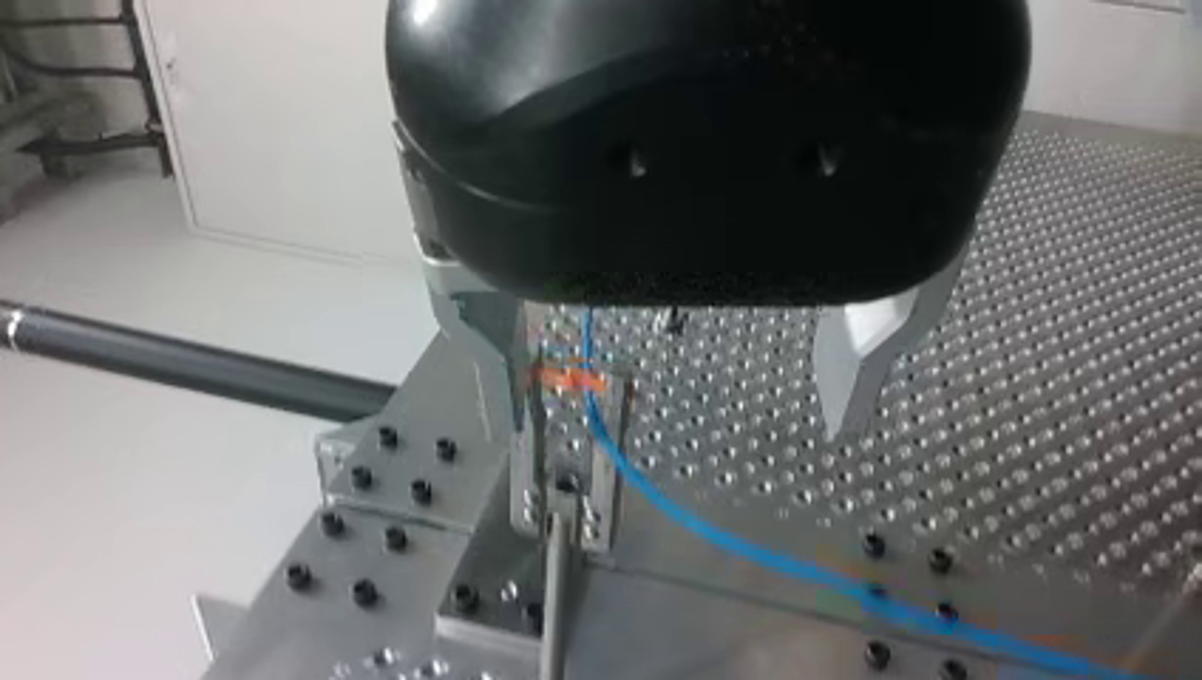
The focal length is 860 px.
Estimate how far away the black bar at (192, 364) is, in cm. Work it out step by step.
True size ≈ 2.9 cm
Opposite edges: (187, 390), (197, 342)
Size in pixels = √((197 - 187)² + (390 - 342)²) = 49 px
Depth = focal length × true size / size in pixels = 860 × 2.9 / 49 = 50.9 cm
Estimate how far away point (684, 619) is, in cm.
36.6
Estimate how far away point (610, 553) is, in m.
0.39
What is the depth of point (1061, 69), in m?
1.34
